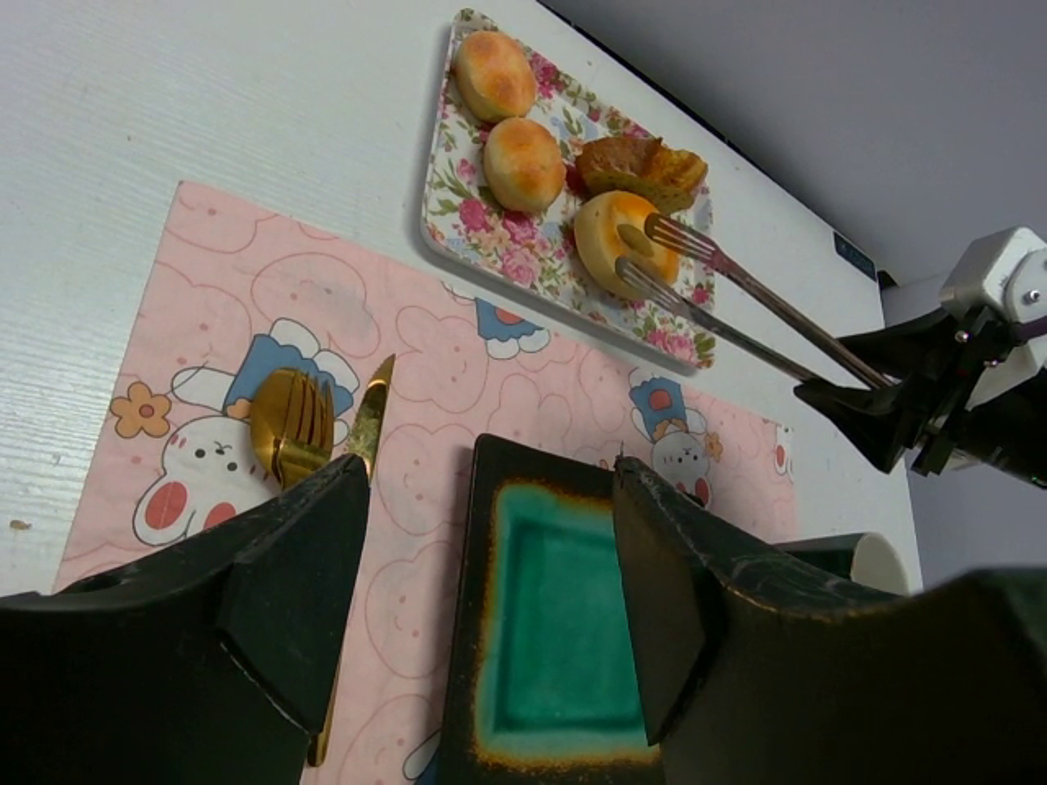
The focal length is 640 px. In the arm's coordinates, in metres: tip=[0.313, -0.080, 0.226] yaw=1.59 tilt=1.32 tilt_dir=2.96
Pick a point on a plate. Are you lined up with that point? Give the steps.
Plate: pixel (525, 249)
Where the gripper would land if it went straight down: (228, 555)
Gap right in the picture ≈ 0.168 m
Gap up in the picture ≈ 0.232 m
Picture right, in the arm's axes = (cos(yaw), sin(yaw)) = (cos(1.59), sin(1.59)) = (-0.019, 1.000)
Picture up, in the arm's axes = (-sin(yaw), cos(yaw)) = (-1.000, -0.019)
Move = gap right × picture right + gap up × picture up = 0.168 × (-0.019, 1.000) + 0.232 × (-1.000, -0.019) = (-0.235, 0.164) m
Target = tip + move = (0.313, -0.080) + (-0.235, 0.164) = (0.078, 0.084) m
Length of the move = √((-0.235)² + 0.164²) = 0.287 m
Lined up (within 0.02 m)? 0.287 ≥ 0.02, so no
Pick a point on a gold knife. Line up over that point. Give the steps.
Gold knife: pixel (365, 434)
Where the gripper would land if it went straight down: (228, 555)
Gap right in the picture ≈ 0.061 m
Gap up in the picture ≈ 0.072 m
Picture right, in the arm's axes = (cos(yaw), sin(yaw)) = (cos(1.59), sin(1.59)) = (-0.019, 1.000)
Picture up, in the arm's axes = (-sin(yaw), cos(yaw)) = (-1.000, -0.019)
Move = gap right × picture right + gap up × picture up = 0.061 × (-0.019, 1.000) + 0.072 × (-1.000, -0.019) = (-0.073, 0.060) m
Target = tip + move = (0.313, -0.080) + (-0.073, 0.060) = (0.240, -0.020) m
Length of the move = √((-0.073)² + 0.060²) = 0.094 m
Lined up already (within 0.02 m)? 0.094 ≥ 0.02, so no
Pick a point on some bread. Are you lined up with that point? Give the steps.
Bread: pixel (496, 80)
Where the gripper would land if it went straight down: (228, 555)
Gap right in the picture ≈ 0.111 m
Gap up in the picture ≈ 0.328 m
Picture right, in the arm's axes = (cos(yaw), sin(yaw)) = (cos(1.59), sin(1.59)) = (-0.019, 1.000)
Picture up, in the arm's axes = (-sin(yaw), cos(yaw)) = (-1.000, -0.019)
Move = gap right × picture right + gap up × picture up = 0.111 × (-0.019, 1.000) + 0.328 × (-1.000, -0.019) = (-0.330, 0.105) m
Target = tip + move = (0.313, -0.080) + (-0.330, 0.105) = (-0.017, 0.025) m
Length of the move = √((-0.330)² + 0.105²) = 0.346 m
Lined up (within 0.02 m)? 0.346 ≥ 0.02, so no
